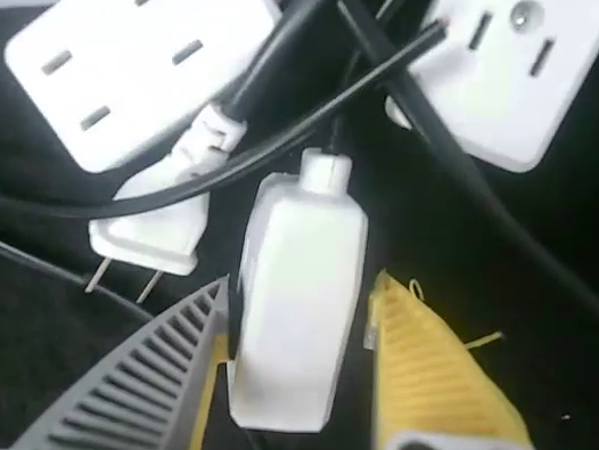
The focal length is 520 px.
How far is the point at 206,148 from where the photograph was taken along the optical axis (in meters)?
0.107

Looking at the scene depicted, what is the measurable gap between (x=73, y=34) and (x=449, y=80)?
0.071 meters

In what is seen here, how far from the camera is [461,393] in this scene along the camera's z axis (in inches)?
3.54

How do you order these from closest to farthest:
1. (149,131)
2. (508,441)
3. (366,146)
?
(508,441) < (149,131) < (366,146)

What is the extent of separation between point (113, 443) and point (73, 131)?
59 mm

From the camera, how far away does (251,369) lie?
0.117 meters

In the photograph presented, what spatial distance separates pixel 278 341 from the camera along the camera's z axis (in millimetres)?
116

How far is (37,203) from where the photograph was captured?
12.2 cm

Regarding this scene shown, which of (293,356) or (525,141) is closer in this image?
(525,141)

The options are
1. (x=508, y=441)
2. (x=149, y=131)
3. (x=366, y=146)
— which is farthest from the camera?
(x=366, y=146)

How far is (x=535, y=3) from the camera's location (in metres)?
0.088

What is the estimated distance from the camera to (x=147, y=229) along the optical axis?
116 mm

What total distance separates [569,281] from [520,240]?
0.016m

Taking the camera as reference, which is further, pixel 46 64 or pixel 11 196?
pixel 11 196

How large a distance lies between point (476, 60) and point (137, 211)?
73 millimetres

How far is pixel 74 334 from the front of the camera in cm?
14.0

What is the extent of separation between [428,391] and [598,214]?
6.6 cm

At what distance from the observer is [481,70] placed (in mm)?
92

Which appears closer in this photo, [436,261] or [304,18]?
[304,18]

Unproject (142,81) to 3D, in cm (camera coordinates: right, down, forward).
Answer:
(-3.0, -2.8, 10.0)

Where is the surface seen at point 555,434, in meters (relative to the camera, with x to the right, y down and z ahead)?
(0.068, 0.056, 0.141)

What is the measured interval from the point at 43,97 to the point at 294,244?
0.058 meters

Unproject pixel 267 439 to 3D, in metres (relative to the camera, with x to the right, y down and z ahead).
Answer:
(-0.009, 0.061, 0.148)
